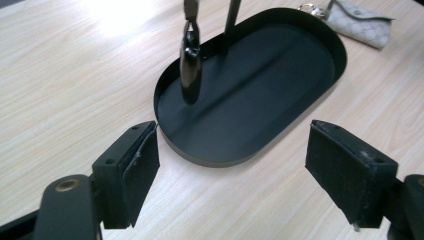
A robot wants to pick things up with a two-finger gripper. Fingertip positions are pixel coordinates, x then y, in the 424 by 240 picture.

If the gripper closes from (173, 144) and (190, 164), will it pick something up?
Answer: No

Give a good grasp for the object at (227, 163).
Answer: [[203, 175], [208, 152]]

